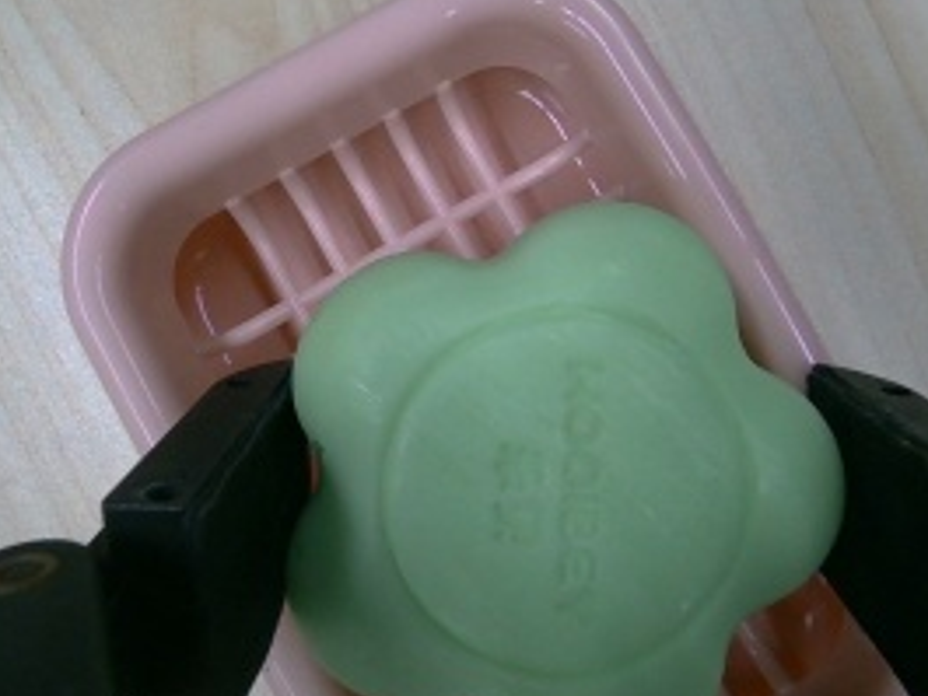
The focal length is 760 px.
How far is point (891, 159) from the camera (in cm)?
13.3
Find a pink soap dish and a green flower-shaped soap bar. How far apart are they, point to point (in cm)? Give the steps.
Pink soap dish: at (478, 113), depth ≈ 11.8 cm
Green flower-shaped soap bar: at (576, 501), depth ≈ 6.7 cm
Gap in the image plane ≈ 5.1 cm
Depth gap = 11.8 − 6.7 = 5.1 cm
Distance = √(gap in the image plane² + depth gap²) = √(5.1² + 5.1²) = 7.2 cm
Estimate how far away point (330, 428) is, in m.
0.070
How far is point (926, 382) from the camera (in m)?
0.133
